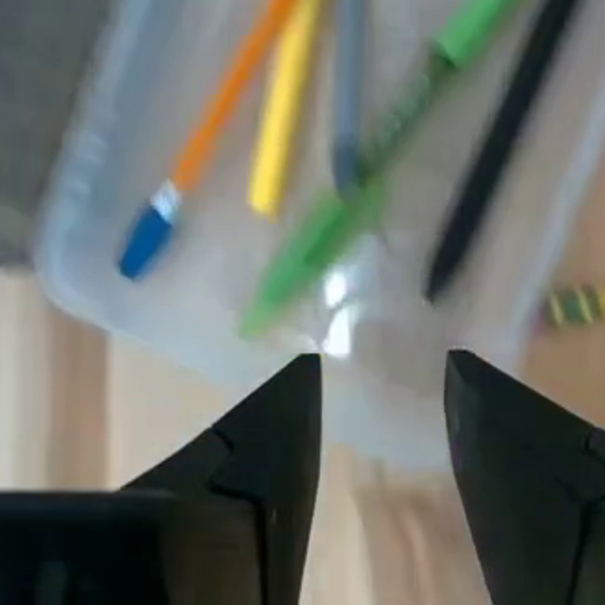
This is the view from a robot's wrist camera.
Q: Would the fingertips end up beyond the yellow pencil @ column 296, row 43 if the gripper moved forward exactly 44 mm? Yes or no?
A: no
Q: State which side of the image the yellow pencil @ column 296, row 43 should be moved toward to align with the gripper.
A: right
Q: Find the black pen @ column 563, row 4 in the image. Is the green marker @ column 346, row 215 to the right or left of it?
A: left
Q: If the robot picked up the yellow pencil @ column 296, row 43, which way would it have to carry it in the image to reach the green marker @ column 346, row 215, down or up?
A: down
